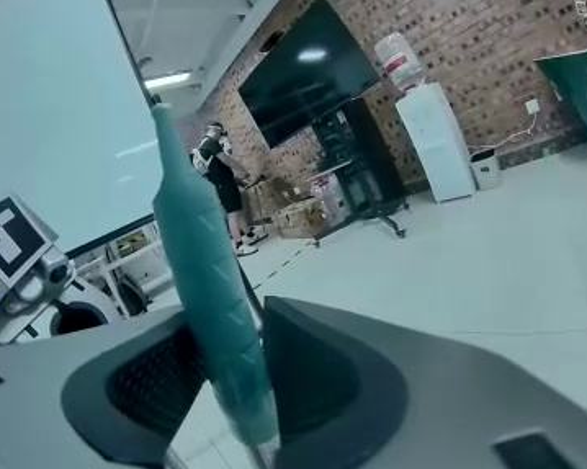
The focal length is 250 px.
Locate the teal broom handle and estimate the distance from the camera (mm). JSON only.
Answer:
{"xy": [198, 254], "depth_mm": 76}

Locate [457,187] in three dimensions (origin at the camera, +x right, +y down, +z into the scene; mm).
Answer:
(1176, -286, 1645)

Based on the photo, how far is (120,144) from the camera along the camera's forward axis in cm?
48.7

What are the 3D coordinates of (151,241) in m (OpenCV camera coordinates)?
(-1.871, 0.150, 2.971)

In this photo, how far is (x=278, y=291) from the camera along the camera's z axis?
5.697ft

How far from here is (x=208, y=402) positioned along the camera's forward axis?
3.204 ft

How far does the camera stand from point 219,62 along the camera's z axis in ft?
8.967

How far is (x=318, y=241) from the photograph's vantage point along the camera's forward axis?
2.137 meters

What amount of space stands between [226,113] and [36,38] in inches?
127.06

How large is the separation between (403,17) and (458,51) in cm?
49.8

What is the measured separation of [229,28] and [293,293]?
10.100 feet

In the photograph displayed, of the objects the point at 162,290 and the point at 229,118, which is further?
the point at 229,118

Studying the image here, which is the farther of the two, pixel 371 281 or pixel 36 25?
pixel 371 281

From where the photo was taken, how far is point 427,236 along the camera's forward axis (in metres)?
1.495

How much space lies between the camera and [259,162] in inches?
132.08

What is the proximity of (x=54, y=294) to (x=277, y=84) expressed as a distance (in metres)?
2.013

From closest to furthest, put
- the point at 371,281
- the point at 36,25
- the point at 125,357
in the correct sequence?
1. the point at 125,357
2. the point at 36,25
3. the point at 371,281

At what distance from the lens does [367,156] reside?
1.954m
